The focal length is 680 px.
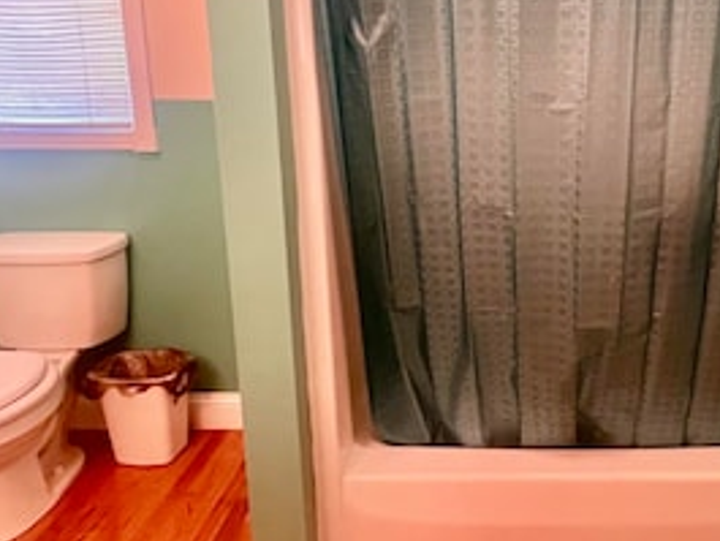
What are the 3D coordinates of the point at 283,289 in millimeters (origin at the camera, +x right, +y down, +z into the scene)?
(-139, 24, 1557)

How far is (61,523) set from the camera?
244cm

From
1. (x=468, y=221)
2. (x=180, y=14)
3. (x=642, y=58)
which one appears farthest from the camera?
(x=180, y=14)

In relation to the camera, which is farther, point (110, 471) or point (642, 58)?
point (110, 471)

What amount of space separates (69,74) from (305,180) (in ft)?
4.18

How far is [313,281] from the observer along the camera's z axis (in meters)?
1.62

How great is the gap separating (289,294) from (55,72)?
1.38 metres

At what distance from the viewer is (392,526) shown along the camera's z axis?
5.78 feet

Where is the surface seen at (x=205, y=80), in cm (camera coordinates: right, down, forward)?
(-48, -63, 233)

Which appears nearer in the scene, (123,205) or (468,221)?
(468,221)

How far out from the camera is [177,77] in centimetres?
236

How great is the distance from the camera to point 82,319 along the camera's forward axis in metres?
2.53

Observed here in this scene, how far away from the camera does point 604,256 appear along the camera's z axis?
1452 mm

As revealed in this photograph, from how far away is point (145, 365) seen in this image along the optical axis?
104 inches

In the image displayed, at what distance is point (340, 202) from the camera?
1.62 metres

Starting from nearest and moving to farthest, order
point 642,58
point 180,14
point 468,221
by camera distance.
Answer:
point 642,58, point 468,221, point 180,14

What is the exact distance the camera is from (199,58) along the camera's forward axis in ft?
7.60

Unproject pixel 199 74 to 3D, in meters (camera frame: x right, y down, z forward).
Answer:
(-0.49, -0.65, 2.33)

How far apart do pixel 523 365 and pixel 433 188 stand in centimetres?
48

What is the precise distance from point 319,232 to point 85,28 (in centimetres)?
130

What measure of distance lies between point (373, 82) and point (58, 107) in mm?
1423

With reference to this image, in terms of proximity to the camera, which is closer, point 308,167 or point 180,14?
point 308,167

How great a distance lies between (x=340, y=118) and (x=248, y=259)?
350mm
